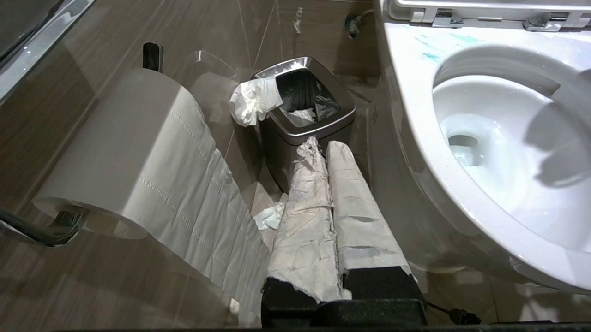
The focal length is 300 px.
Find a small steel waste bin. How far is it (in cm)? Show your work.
Position in the image: (315, 95)
Opposite edges: (261, 141), (336, 79)
Span in pixels = √((336 − 261)² + (141 − 79)²) = 97 px
Physical span ≈ 22.2 cm
Depth = focal length × physical span ÷ span in pixels = 300 × 22.2 ÷ 97 = 68.7 cm
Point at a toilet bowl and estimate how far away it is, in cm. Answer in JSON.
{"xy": [481, 105], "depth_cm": 61.1}
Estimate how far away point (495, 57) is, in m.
0.549
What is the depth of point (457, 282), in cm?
72.5
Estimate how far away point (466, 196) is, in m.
0.373
